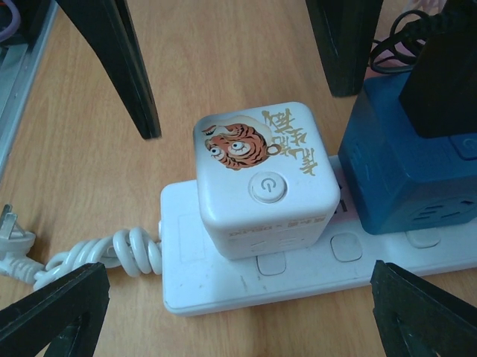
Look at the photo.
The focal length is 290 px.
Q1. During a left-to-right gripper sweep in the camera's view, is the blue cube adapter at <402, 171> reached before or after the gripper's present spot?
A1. after

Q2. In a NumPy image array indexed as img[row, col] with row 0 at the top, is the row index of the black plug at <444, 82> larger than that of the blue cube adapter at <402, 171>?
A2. no

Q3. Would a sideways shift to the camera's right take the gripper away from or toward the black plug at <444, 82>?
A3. toward

